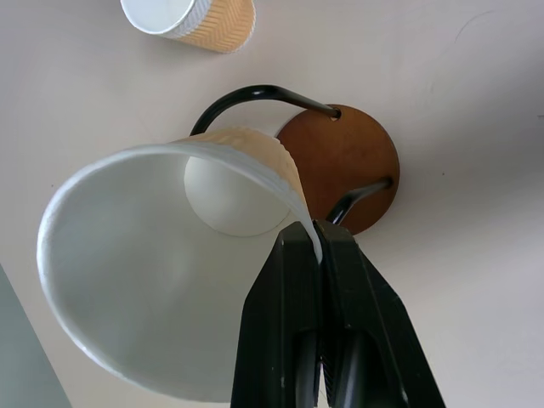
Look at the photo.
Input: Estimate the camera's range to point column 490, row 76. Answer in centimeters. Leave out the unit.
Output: 21.8
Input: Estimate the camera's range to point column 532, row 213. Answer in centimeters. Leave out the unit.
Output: 21.9
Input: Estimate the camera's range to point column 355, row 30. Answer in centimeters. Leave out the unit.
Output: 24.8
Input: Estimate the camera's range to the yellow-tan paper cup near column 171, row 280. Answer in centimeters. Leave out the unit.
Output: 12.0
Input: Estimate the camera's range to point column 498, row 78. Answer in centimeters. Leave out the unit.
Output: 21.7
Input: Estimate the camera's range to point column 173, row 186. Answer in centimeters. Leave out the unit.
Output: 14.3
